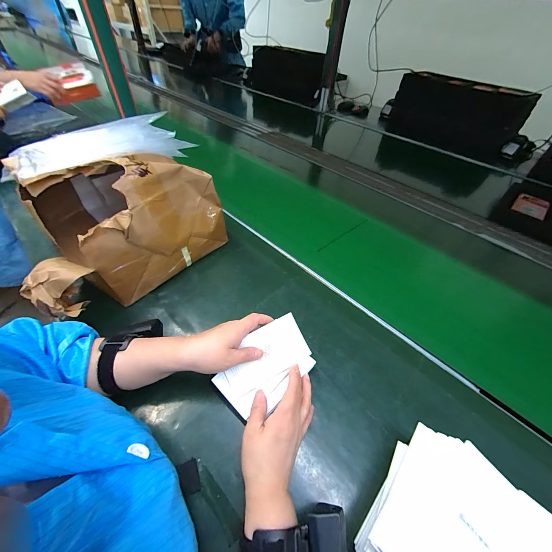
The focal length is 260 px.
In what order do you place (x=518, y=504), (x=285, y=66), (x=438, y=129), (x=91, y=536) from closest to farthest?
(x=91, y=536)
(x=518, y=504)
(x=438, y=129)
(x=285, y=66)

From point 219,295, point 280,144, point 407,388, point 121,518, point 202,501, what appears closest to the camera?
point 121,518

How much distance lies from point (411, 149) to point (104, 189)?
4.369ft

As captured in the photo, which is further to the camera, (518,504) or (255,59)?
(255,59)

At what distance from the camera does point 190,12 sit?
6.050 feet

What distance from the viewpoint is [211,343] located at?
0.318 m

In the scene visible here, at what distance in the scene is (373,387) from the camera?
369 millimetres

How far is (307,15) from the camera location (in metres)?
1.221

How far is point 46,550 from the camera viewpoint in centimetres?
14.1

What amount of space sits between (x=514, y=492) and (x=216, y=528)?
295 mm

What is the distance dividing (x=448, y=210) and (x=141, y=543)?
2.839 feet

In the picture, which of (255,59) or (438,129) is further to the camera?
(255,59)

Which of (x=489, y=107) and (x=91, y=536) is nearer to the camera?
(x=91, y=536)

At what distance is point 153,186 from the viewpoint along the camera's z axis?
0.411m

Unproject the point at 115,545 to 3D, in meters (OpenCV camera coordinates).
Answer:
(-0.108, 0.181, 0.173)

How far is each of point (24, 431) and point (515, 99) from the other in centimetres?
150.2

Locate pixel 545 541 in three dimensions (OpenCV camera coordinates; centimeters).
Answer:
(23.2, 22.9, 22.2)

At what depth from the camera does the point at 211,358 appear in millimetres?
314

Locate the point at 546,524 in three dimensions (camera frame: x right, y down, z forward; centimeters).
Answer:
(24.0, 22.1, 22.8)

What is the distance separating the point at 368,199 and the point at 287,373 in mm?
613

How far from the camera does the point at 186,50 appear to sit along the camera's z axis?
6.509ft

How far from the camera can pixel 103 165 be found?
1.325 feet

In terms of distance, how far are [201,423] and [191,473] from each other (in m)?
0.052
